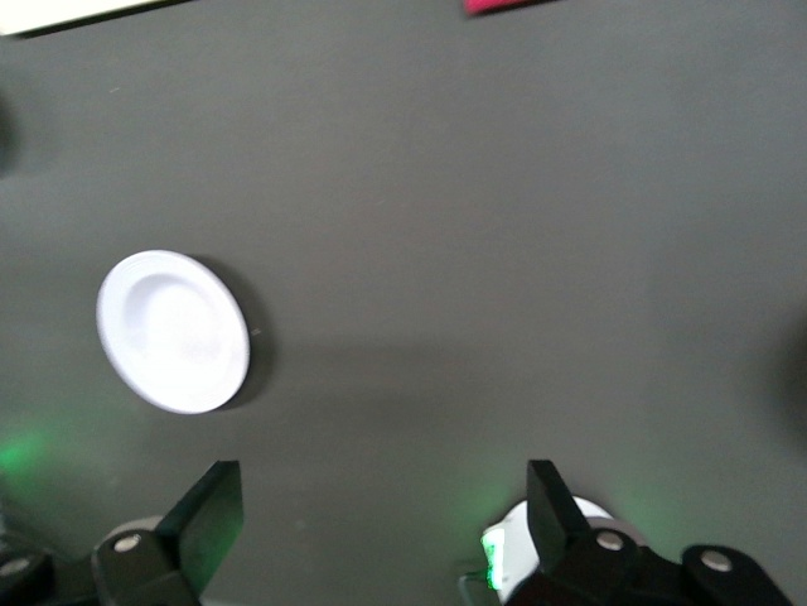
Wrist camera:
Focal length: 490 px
Could you tell me whether the plate would fit into a gap 5 in wide? no
What's the depth of the plate in this frame (inches)? Tell me briefly. 25.6 in from the camera.
